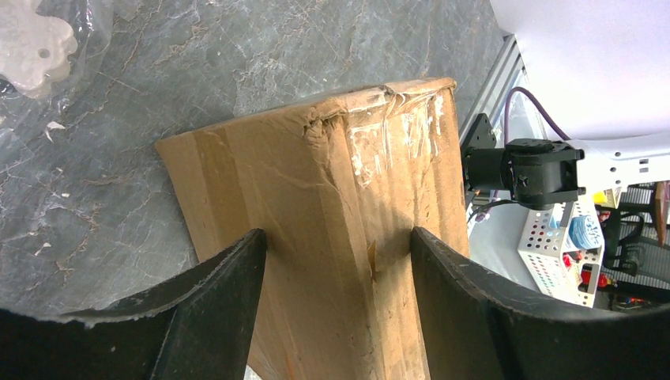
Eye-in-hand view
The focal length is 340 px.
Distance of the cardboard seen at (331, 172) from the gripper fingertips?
1.9 inches.
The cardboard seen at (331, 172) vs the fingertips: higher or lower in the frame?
Higher.
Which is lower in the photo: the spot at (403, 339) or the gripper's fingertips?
The spot at (403, 339).
